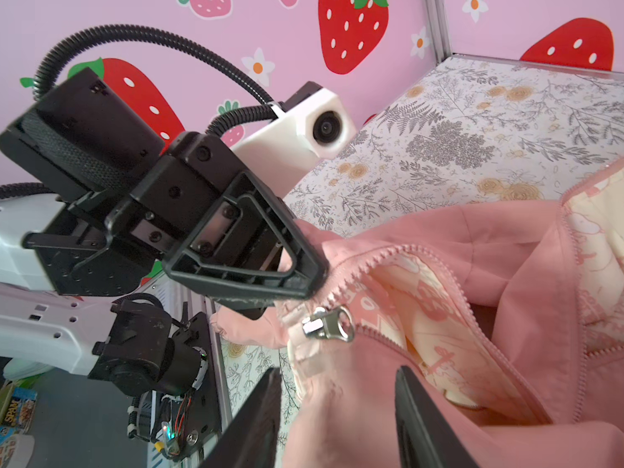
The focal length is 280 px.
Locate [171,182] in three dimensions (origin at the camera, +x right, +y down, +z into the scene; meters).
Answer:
(-0.061, -0.021, 0.128)

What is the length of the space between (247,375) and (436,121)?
0.52 m

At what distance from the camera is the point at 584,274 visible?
22.1cm

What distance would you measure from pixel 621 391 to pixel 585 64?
49.7 cm

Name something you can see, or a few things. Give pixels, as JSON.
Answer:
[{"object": "silver zipper slider", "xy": [328, 325]}]

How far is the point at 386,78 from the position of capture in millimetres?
659

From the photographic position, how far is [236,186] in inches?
5.51

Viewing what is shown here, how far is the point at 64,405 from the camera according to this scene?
586 millimetres

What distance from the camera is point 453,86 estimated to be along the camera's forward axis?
54.5 cm

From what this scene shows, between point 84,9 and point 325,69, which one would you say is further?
point 325,69

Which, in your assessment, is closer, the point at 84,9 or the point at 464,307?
the point at 464,307

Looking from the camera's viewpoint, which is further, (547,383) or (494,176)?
(494,176)

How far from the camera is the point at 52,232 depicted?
19.5 cm

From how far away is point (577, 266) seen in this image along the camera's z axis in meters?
0.22

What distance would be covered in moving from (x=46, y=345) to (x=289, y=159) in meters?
0.31

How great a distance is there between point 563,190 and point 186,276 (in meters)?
0.42

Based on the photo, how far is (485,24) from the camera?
533 millimetres

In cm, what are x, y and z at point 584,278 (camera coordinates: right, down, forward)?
(23.5, 3.6, 22.0)
